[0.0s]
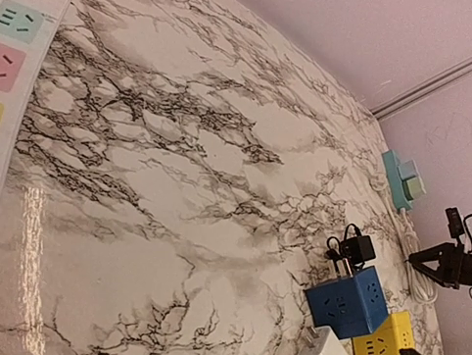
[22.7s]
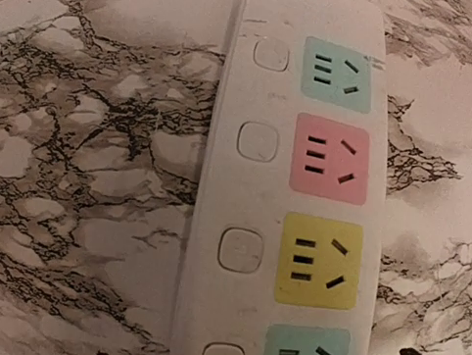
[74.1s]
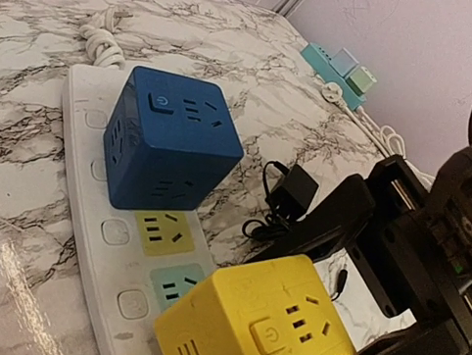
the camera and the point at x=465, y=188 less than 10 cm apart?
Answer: Yes
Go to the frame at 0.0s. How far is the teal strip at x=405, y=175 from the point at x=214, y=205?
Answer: 60.0 cm
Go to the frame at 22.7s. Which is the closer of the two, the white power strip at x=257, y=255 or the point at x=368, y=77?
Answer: The white power strip at x=257, y=255
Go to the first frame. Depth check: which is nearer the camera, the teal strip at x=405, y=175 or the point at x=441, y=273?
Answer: The point at x=441, y=273
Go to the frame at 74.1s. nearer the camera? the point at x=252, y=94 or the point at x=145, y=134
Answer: The point at x=145, y=134
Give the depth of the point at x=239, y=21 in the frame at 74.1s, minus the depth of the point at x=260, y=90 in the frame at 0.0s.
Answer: 13.1 cm
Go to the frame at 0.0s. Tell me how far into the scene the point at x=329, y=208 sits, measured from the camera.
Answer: 42.7 cm
